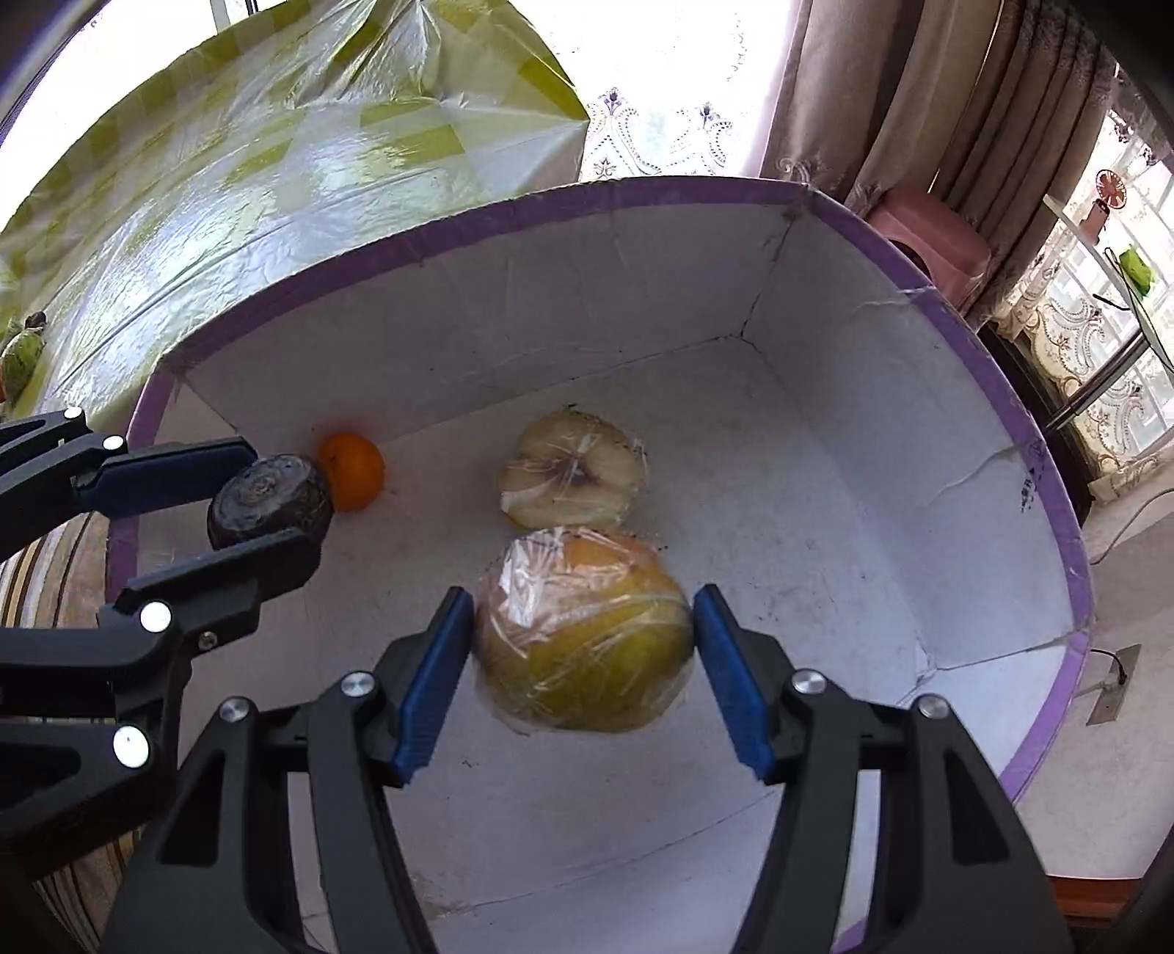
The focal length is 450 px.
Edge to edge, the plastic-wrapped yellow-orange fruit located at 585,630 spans 5.2 centimeters.
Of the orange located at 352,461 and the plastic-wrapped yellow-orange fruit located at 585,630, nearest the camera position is the plastic-wrapped yellow-orange fruit.
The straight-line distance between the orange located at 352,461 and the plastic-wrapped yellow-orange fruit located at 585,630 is 14.7 centimeters.
